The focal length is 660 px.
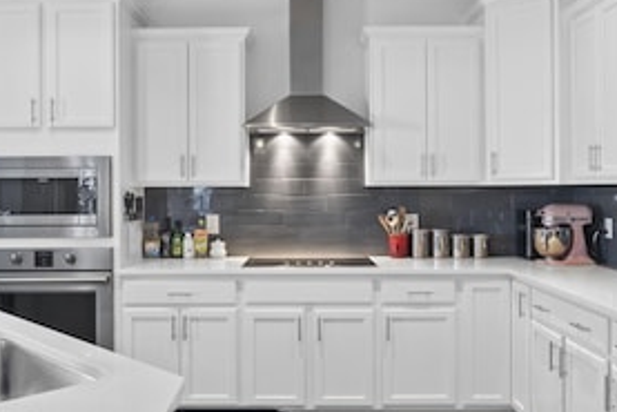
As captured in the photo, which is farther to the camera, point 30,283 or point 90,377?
point 30,283

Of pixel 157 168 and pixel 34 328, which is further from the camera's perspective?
pixel 157 168

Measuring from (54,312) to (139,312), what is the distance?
1.54 ft

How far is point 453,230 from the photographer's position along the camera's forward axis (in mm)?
4331

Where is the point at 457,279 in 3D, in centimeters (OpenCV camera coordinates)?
(81, 40, 366)

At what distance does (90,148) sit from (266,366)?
155 cm

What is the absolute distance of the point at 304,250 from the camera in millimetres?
4304

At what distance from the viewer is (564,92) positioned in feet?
11.8

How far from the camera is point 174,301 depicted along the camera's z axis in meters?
3.61

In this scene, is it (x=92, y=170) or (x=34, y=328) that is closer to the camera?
(x=34, y=328)

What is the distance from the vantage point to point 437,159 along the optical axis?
13.3ft

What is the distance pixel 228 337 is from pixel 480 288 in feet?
4.59

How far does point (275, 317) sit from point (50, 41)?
1.97 m

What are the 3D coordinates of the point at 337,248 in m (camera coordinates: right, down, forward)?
(0.18, 0.27, 4.31)

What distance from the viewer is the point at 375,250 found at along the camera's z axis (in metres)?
4.32

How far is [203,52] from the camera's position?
156 inches

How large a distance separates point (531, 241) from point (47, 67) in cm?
302

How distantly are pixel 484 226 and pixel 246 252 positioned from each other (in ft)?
5.11

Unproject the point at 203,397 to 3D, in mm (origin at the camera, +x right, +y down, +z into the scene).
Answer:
(-576, 1043, 3620)

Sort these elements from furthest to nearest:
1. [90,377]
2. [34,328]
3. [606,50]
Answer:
[606,50]
[34,328]
[90,377]

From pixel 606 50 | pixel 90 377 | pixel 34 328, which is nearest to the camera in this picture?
pixel 90 377

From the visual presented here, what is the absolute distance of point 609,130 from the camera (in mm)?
3161

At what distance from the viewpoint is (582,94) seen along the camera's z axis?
343cm
